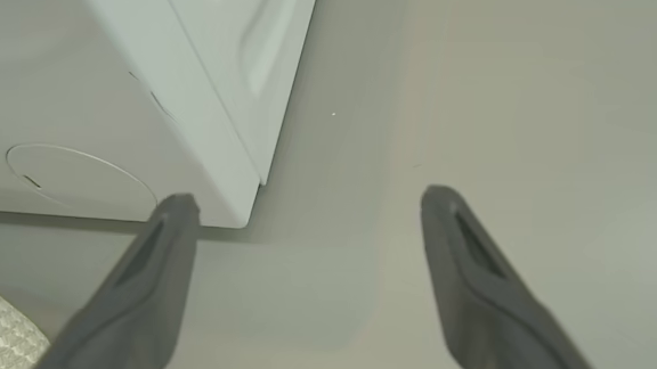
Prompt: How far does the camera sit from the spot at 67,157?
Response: Roughly 369 millimetres from the viewpoint.

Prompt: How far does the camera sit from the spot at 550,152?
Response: Roughly 448 millimetres from the viewpoint.

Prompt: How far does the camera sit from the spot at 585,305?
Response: Roughly 383 millimetres from the viewpoint.

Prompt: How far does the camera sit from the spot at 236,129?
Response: Roughly 396 millimetres from the viewpoint.

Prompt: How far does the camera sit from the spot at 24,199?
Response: Roughly 448 millimetres from the viewpoint.

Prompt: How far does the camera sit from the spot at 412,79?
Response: Roughly 513 millimetres from the viewpoint.

